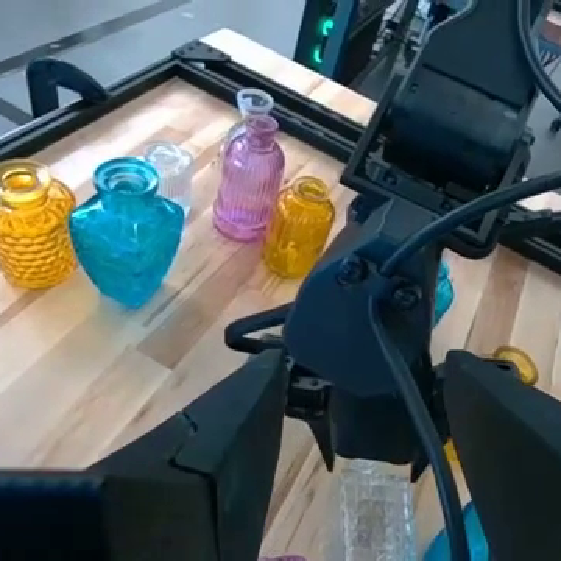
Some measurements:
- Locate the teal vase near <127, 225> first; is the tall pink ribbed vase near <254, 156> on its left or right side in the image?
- Right
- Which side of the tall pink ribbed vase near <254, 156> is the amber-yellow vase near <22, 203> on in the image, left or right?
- Left
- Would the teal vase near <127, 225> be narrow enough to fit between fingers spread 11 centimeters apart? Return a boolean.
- True
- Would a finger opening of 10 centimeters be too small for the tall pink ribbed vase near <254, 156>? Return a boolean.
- False
